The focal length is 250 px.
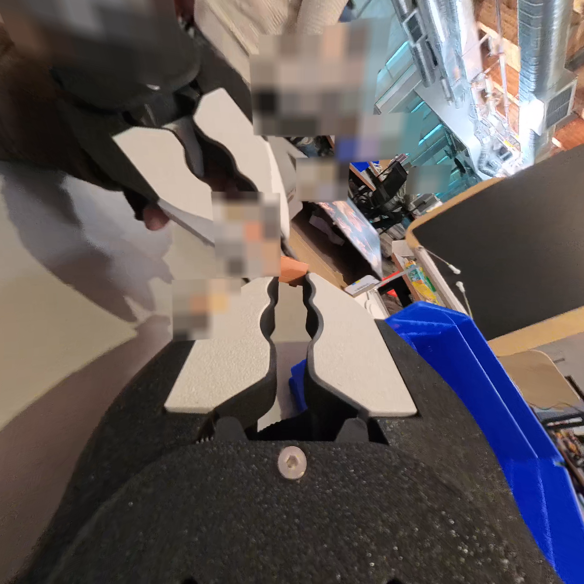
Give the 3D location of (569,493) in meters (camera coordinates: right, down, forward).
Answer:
(0.286, 0.208, 0.253)

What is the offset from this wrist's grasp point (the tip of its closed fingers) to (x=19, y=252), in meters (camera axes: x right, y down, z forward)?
(-0.206, -0.021, 0.041)

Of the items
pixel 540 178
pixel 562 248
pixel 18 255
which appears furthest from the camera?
pixel 540 178

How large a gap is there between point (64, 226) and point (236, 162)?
0.623 ft

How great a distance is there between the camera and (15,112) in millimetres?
175

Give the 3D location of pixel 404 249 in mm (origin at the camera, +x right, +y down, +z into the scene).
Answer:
(1874, -715, 4097)

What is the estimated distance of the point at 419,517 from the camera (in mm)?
43

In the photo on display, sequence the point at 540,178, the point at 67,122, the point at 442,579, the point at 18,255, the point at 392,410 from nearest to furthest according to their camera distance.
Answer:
the point at 442,579
the point at 392,410
the point at 67,122
the point at 18,255
the point at 540,178

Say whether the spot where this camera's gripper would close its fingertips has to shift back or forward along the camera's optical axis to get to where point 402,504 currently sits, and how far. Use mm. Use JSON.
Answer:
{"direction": "back", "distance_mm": 100}

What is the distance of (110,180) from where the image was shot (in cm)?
20.4

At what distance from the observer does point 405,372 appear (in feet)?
0.244

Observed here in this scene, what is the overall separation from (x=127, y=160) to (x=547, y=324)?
651 mm

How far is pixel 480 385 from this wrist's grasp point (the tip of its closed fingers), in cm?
40.8

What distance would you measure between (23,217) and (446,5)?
6.506 metres

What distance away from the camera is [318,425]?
0.248m

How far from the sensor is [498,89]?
15.135ft

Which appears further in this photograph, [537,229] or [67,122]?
[537,229]

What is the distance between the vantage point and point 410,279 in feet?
5.594

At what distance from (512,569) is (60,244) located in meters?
0.297

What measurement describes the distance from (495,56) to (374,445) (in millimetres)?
7082

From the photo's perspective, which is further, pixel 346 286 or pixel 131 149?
pixel 346 286

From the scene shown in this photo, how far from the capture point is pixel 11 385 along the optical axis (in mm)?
150

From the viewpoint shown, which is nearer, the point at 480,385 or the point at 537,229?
the point at 480,385

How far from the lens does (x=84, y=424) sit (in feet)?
0.534

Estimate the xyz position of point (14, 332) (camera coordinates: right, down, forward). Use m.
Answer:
(-0.184, 0.027, 0.162)

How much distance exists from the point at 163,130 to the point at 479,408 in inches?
20.10

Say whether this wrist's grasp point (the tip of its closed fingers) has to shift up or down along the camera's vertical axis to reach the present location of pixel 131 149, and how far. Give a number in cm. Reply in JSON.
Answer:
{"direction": "up", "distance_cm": 6.4}
